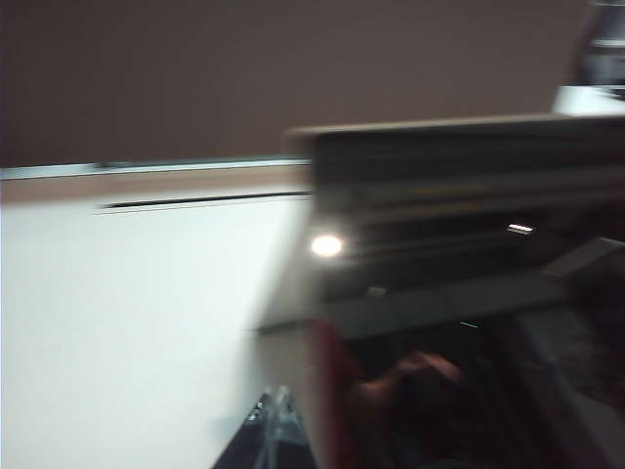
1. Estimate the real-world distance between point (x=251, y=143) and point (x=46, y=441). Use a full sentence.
The straight-line distance between point (x=251, y=143) and point (x=46, y=441) is 21.8 inches.
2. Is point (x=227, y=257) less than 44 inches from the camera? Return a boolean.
True
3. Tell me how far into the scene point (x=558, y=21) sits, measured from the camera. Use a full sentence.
From where the picture was taken, point (x=558, y=21) is about 29.1 inches away.
